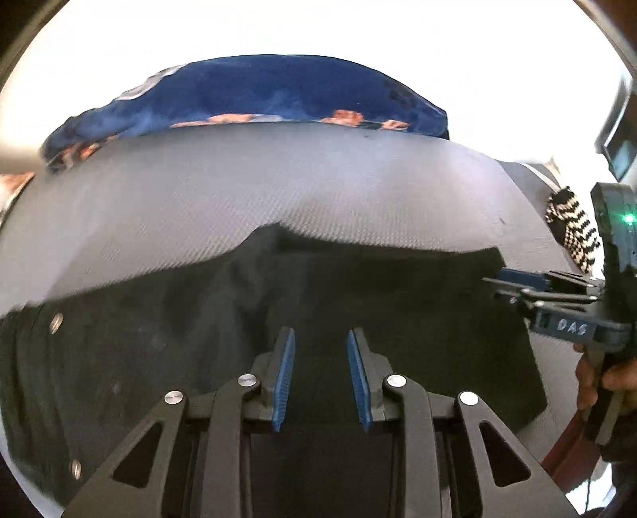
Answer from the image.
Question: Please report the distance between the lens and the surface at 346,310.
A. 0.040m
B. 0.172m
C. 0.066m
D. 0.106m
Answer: B

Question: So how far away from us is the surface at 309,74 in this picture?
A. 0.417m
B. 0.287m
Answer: B

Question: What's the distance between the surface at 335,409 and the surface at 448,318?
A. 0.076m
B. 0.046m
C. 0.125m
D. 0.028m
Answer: C

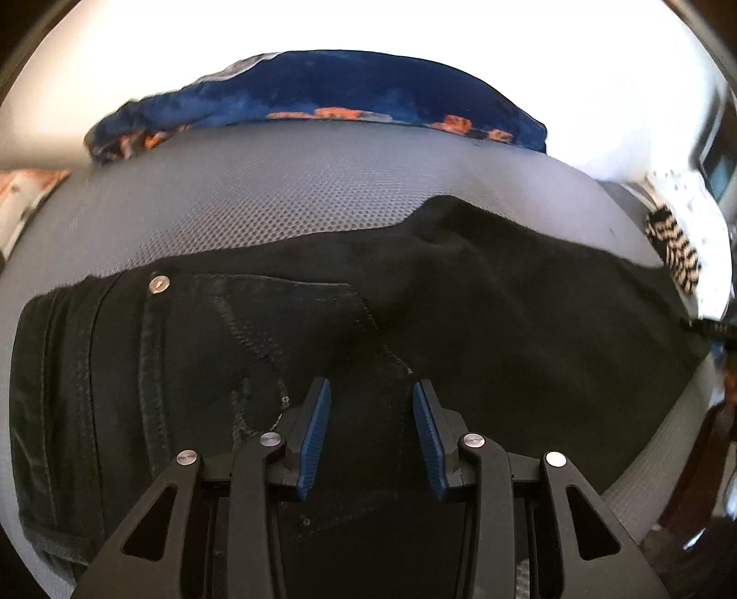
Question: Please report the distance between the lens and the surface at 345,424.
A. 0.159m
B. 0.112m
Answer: B

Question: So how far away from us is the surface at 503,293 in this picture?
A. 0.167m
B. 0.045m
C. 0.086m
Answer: A

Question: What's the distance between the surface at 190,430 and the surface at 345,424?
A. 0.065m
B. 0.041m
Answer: A

